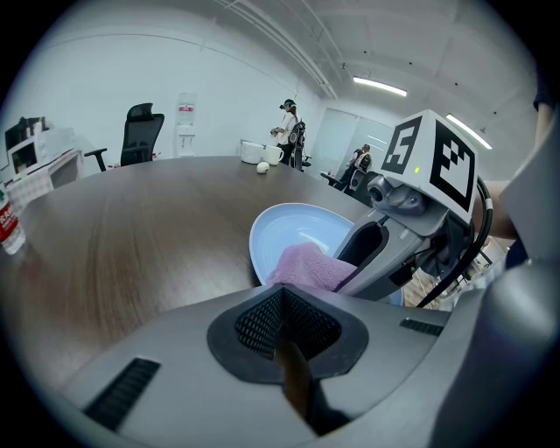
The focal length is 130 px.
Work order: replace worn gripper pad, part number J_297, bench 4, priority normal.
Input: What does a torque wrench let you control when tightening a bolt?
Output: How much turning force is applied
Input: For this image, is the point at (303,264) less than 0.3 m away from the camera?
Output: yep
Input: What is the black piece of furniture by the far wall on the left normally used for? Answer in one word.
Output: Sitting
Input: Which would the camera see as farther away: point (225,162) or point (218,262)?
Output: point (225,162)
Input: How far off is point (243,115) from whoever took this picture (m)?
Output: 2.32 m
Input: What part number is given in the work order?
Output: The part number is J_297.
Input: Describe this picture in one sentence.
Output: Seen through a fisheye lens, grippers are at work by a brown table with a blue plate and a purple cloth, in a white room with people in the background.
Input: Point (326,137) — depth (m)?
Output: 4.13 m
